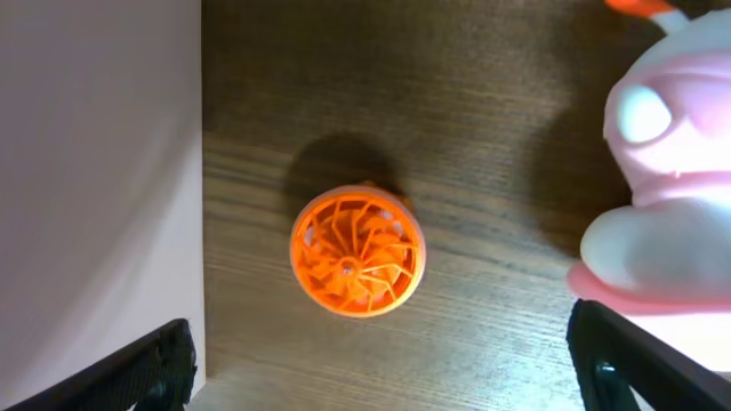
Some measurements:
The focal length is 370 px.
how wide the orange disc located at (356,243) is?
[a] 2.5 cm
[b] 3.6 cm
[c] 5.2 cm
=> [c]
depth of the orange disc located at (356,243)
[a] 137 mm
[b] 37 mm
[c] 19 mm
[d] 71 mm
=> [a]
